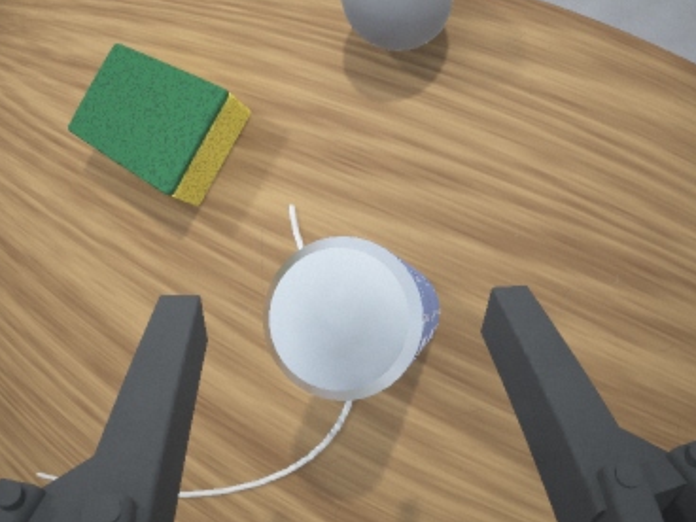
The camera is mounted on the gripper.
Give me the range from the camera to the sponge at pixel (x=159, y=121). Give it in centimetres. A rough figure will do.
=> Approximately 29 cm.
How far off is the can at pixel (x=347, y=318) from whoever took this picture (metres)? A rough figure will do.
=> About 0.15 m.
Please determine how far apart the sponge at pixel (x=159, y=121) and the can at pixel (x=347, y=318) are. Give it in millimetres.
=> I'd say 206 mm.
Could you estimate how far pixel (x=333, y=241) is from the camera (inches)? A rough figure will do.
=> That's 6 in.
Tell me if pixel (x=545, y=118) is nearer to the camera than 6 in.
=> No.
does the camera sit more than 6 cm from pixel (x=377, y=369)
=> Yes.
